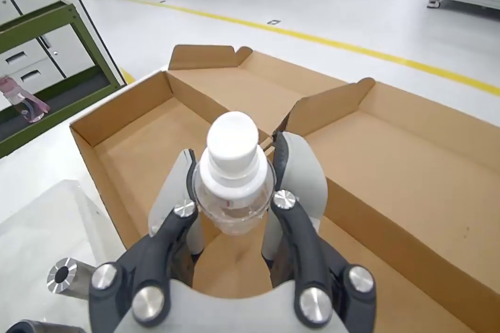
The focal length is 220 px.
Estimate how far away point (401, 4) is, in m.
1.907
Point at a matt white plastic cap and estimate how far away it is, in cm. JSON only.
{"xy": [234, 165], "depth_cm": 8.1}
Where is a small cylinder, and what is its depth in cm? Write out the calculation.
Position in the image: (69, 277)
Endpoints: (65, 296), (74, 259)
Size in pixels = sqrt((74 - 65)^2 + (296 - 259)^2) = 38 px
Physical size ≈ 3.9 cm
Depth = focal length * physical size / size in pixels = 220 * 3.9 / 38 = 22.6 cm
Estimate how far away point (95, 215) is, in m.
0.268
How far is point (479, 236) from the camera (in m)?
0.185
